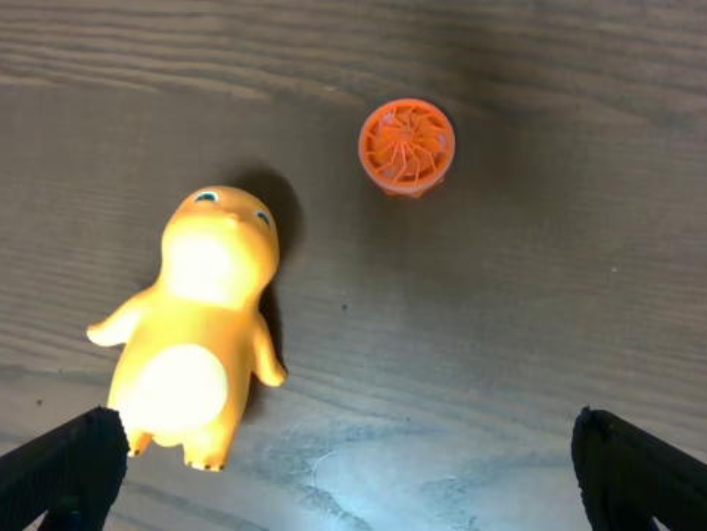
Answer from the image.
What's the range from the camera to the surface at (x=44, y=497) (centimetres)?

7.3

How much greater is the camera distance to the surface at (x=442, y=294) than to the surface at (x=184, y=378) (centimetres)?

5.2

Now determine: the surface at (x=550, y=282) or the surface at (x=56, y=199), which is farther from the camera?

surface at (x=56, y=199)

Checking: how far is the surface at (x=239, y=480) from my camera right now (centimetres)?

27.2

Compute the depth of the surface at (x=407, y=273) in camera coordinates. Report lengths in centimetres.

27.3

